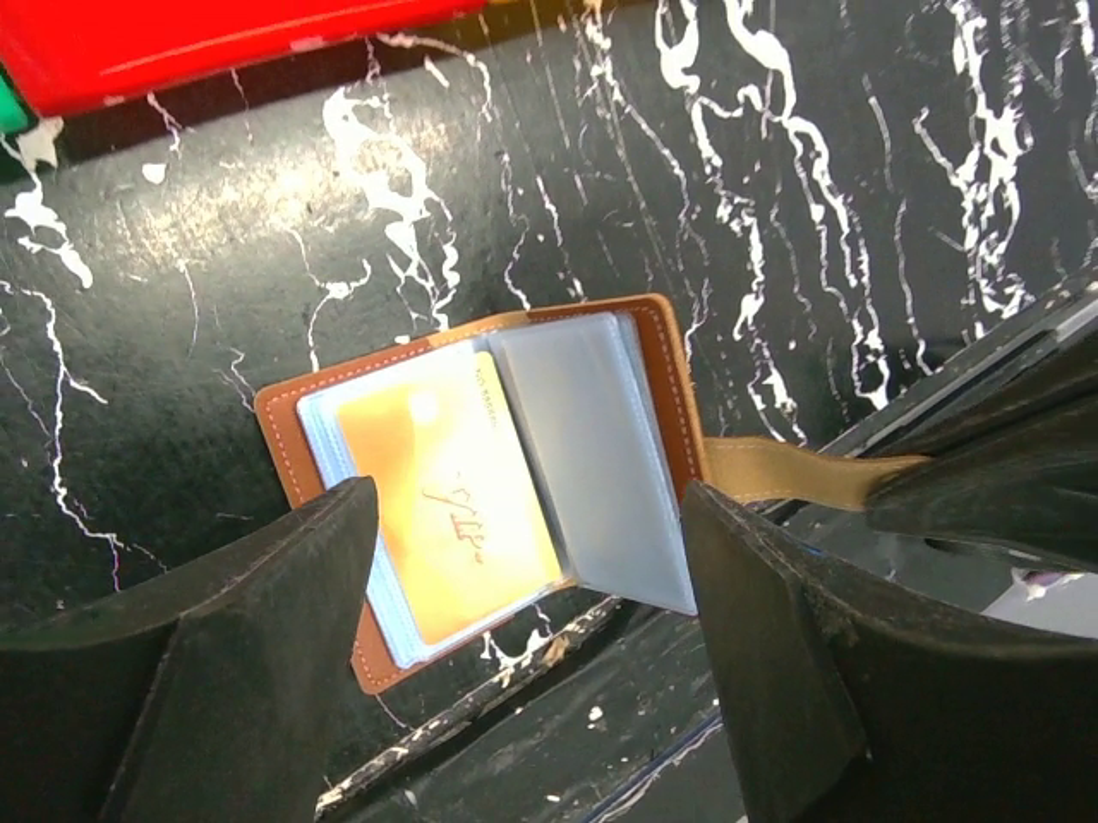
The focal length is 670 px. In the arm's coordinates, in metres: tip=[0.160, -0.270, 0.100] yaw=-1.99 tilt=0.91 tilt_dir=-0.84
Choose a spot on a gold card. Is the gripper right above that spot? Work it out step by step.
Gold card: at (450, 516)
Spot straight below the gripper: (419, 458)
Gap right in the image: about 0.010 m
Gap up in the image: about -0.021 m
Image right, in the arm's axes = (cos(yaw), sin(yaw)) = (cos(-1.99), sin(-1.99)) = (-0.407, -0.913)
Image up, in the arm's axes = (-sin(yaw), cos(yaw)) = (0.913, -0.407)
Move = gap right * image right + gap up * image up = 0.010 * (-0.407, -0.913) + (-0.021) * (0.913, -0.407) = (-0.023, -0.001) m
New position = tip + move = (0.160, -0.270) + (-0.023, -0.001) = (0.137, -0.271) m
Length of the move = sqrt((-0.023)^2 + (-0.001)^2) = 0.023 m
Lined up (within 0.02 m)? 0.023 >= 0.02, so no
